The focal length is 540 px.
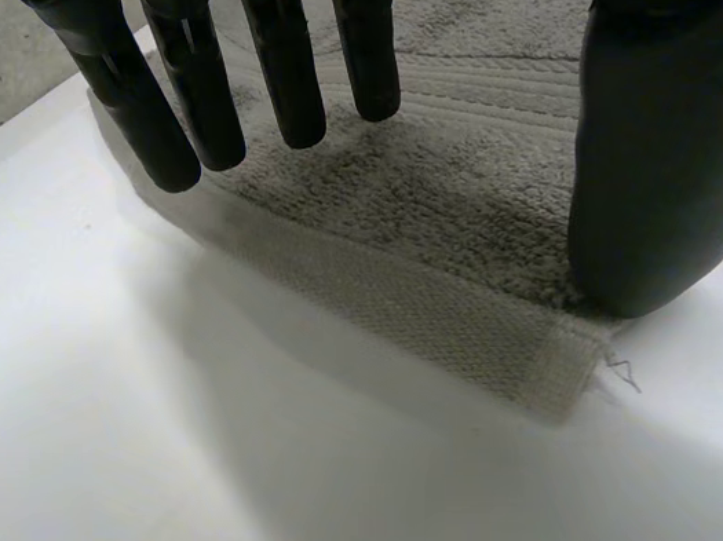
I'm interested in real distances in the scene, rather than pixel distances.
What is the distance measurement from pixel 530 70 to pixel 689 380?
10.4 centimetres

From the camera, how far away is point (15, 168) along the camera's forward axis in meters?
0.349

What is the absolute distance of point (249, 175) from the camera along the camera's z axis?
18.7 cm

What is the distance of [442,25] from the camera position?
0.644 feet

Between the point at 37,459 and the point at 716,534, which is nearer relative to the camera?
the point at 716,534

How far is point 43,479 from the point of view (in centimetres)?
14.3

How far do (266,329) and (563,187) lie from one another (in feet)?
0.274

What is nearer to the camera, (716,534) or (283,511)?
(716,534)

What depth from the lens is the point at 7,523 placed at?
0.455 ft

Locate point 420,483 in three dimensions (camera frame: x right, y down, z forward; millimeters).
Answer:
(11, 40, 103)

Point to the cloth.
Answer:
(456,182)

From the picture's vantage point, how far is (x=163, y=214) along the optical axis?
0.674ft

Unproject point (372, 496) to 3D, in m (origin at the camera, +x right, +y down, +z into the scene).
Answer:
(0.002, 0.043, 0.105)

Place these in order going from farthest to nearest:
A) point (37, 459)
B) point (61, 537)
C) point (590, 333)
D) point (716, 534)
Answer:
point (37, 459), point (61, 537), point (590, 333), point (716, 534)

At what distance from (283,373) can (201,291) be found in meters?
0.048

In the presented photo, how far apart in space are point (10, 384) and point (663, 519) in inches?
7.39

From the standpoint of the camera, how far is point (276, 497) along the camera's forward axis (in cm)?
11.3

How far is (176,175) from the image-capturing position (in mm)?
134
